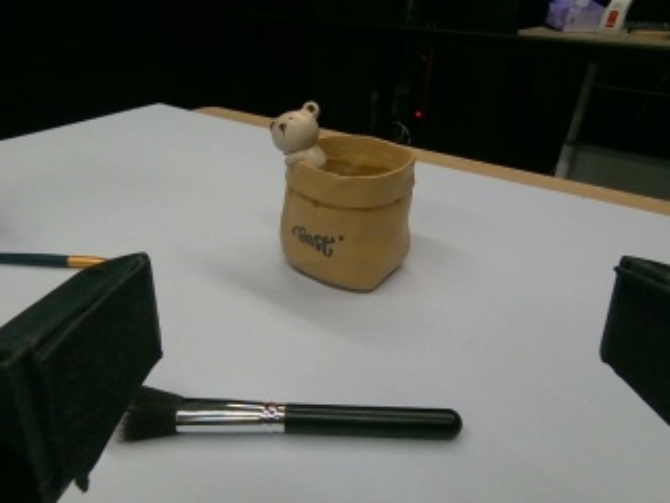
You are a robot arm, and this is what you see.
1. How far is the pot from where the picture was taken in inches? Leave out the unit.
10.0
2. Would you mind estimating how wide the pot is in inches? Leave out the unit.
2.9
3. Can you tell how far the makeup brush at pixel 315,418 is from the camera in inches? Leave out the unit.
7.3
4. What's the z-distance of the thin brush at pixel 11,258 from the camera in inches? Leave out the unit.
12.0
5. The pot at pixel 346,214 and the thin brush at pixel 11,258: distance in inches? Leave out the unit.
9.2
